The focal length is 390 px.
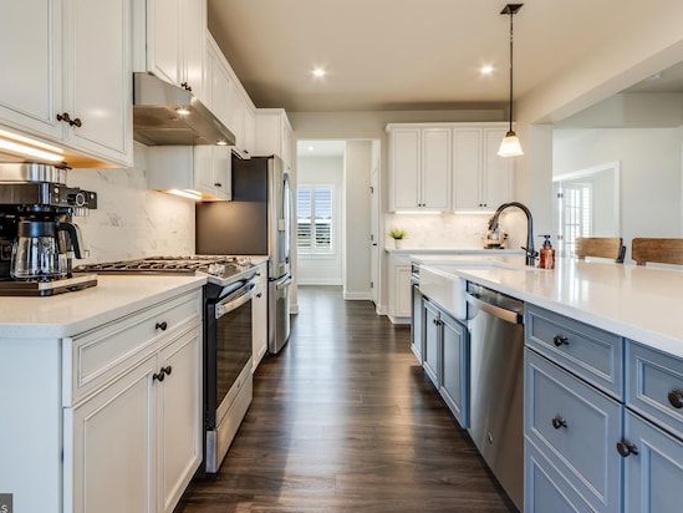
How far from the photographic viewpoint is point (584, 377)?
108 centimetres

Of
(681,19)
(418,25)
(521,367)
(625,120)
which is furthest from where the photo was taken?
(625,120)

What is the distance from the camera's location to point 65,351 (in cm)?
82

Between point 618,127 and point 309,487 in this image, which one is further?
point 618,127

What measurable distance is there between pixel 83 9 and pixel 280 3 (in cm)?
191

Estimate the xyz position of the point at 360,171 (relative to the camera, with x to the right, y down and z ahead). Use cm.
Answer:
(32, -153, 700)

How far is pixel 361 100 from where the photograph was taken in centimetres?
487

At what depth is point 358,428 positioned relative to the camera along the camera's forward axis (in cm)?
222

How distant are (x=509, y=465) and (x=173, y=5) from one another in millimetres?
2531

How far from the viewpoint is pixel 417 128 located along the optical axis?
16.0 ft

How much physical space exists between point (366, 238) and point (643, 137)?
423cm

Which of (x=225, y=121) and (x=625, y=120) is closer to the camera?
(x=225, y=121)

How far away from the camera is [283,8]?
2.92m

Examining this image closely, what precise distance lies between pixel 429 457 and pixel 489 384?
53cm

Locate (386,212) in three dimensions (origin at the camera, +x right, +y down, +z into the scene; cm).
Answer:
(59, -59, 523)

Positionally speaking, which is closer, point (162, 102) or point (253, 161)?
point (162, 102)

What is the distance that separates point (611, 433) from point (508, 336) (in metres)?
0.60

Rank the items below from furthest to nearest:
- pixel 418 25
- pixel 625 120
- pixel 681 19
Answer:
pixel 625 120 > pixel 418 25 > pixel 681 19

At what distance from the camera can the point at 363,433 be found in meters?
2.16

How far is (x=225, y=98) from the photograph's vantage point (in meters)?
3.07

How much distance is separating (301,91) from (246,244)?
2294 millimetres

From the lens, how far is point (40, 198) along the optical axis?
113 cm

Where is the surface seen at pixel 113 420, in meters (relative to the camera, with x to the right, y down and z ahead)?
(-0.60, 0.43, 1.01)
